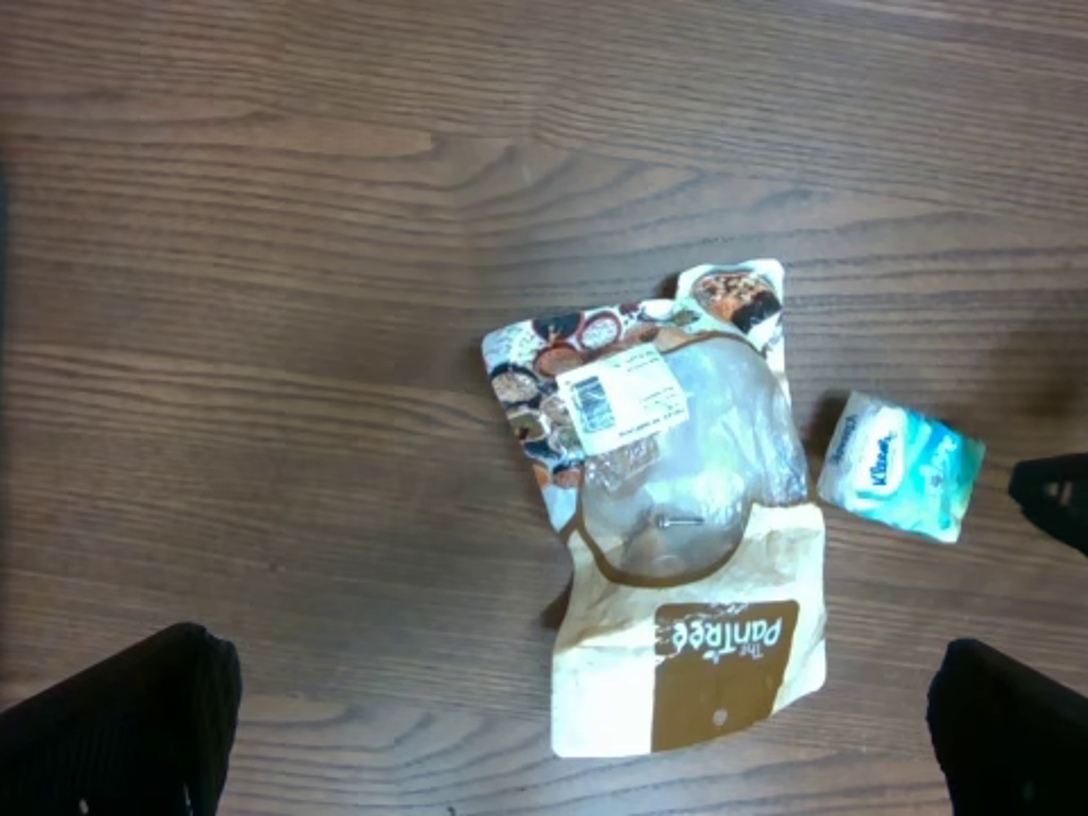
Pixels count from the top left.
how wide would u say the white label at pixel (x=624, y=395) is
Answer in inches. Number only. 1.8
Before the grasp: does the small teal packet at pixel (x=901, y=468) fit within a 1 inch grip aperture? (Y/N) N
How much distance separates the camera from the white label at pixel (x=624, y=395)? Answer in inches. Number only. 12.5
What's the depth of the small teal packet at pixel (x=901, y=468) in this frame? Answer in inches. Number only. 13.1
